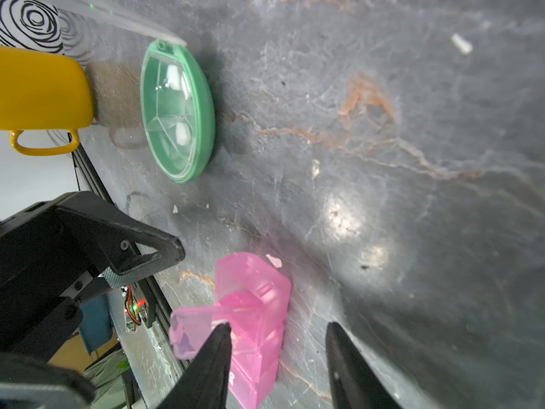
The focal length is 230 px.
Would shifting the lid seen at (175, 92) a little to the left in the picture bring it closer to the yellow mug there?
Yes
Suppose the camera faces due south. Is the yellow mug on the east or west side of the lid?
East
